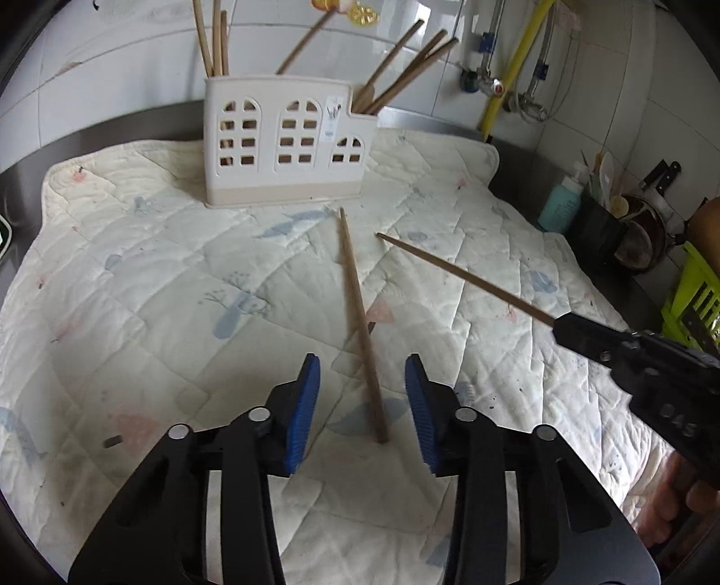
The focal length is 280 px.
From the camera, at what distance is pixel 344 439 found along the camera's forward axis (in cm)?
12.8

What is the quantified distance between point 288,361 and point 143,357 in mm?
95

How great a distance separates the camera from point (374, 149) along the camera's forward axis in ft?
1.222

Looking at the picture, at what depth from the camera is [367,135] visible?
28.5cm

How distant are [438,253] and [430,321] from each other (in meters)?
0.099

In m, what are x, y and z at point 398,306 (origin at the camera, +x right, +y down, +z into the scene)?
(0.027, 0.011, 0.206)

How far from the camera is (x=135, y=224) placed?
21.6 cm

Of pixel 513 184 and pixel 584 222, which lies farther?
pixel 513 184

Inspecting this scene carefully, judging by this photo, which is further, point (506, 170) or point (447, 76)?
point (506, 170)

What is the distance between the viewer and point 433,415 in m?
0.080

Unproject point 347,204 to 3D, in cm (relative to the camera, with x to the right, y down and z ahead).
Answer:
(-1.8, -10.1, 31.3)

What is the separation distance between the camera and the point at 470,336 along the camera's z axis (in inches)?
7.81

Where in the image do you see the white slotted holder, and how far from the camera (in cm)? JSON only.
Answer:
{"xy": [288, 144], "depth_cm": 24.8}

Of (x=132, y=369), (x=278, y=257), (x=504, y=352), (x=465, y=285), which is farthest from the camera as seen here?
(x=465, y=285)

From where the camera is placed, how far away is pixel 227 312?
0.555ft

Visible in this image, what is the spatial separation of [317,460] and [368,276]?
0.147 m

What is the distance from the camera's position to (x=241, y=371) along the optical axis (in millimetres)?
143

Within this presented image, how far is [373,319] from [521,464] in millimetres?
141
